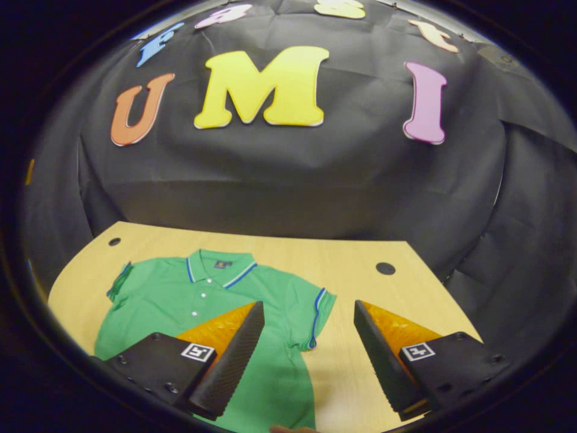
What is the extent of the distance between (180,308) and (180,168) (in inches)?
16.69

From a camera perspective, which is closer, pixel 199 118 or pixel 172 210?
pixel 199 118

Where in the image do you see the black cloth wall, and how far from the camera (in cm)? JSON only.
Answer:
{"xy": [303, 180], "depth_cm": 49.8}

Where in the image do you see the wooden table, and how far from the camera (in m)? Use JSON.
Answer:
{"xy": [351, 264], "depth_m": 0.454}

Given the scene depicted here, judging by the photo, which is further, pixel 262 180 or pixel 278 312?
pixel 262 180

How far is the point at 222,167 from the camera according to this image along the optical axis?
49.0 cm

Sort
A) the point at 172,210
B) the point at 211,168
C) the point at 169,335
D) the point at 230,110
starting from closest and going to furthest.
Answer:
1. the point at 169,335
2. the point at 230,110
3. the point at 211,168
4. the point at 172,210

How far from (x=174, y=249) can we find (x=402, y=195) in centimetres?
68.9

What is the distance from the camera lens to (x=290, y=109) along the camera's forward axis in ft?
1.370

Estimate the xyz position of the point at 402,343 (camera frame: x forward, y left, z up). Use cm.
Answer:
(6.6, -5.8, -7.6)

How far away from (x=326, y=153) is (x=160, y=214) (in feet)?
1.881

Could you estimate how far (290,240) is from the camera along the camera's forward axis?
55.9cm

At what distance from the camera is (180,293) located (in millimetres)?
327

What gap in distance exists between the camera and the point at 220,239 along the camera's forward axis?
0.552m

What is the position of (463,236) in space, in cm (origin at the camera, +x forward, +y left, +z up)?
(50.6, -66.3, -8.2)

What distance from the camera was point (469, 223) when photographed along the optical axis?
478 millimetres

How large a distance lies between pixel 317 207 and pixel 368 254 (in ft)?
0.684

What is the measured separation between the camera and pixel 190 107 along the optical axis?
0.415 m

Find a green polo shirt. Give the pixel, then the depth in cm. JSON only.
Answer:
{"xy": [183, 300], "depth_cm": 31.2}

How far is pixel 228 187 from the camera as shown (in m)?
0.515
